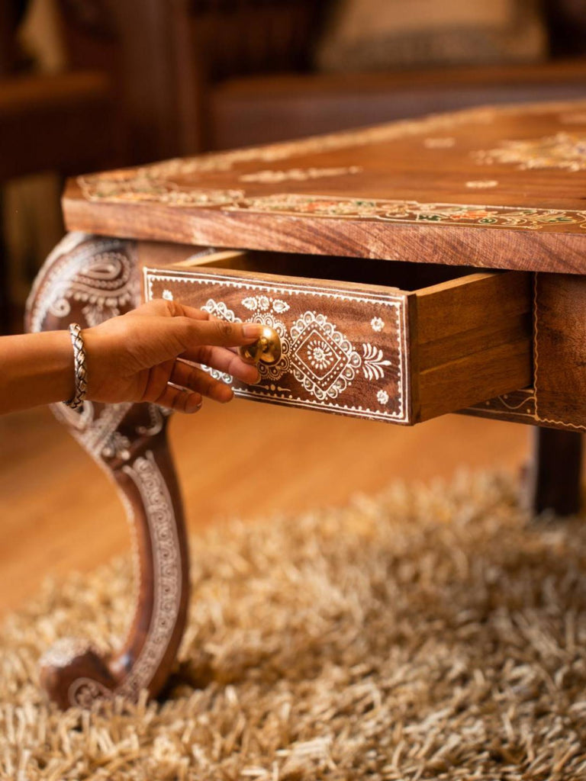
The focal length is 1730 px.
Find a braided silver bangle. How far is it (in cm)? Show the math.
Position in the image: (78, 367)
Endpoints: (76, 323), (78, 406)
Span in the image = sqrt((78 - 76)^2 + (406 - 323)^2) = 83 px
True span ≈ 5.8 cm
Depth = focal length * true span / span in the image = 1730 * 5.8 / 83 = 120.9 cm
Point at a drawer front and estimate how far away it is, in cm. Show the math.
Position in the image: (313, 340)
Endpoints: (144, 270), (410, 380)
Span in the image = sqrt((410 - 144)^2 + (380 - 270)^2) = 288 px
True span ≈ 20.1 cm
Depth = focal length * true span / span in the image = 1730 * 20.1 / 288 = 120.7 cm
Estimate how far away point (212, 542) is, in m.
2.057
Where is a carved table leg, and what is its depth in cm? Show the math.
Position in the image: (136, 476)
Endpoints: (93, 237), (136, 694)
Span in the image = sqrt((136 - 93)^2 + (694 - 237)^2) = 459 px
True span ≈ 41.0 cm
Depth = focal length * true span / span in the image = 1730 * 41.0 / 459 = 154.5 cm
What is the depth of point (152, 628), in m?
1.588
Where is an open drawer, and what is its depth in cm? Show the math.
Position in the image: (361, 326)
Endpoints: (145, 286), (529, 361)
Span in the image = sqrt((529 - 145)^2 + (361 - 286)^2) = 391 px
True span ≈ 27.4 cm
Depth = focal length * true span / span in the image = 1730 * 27.4 / 391 = 121.2 cm
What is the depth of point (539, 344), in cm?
122.6
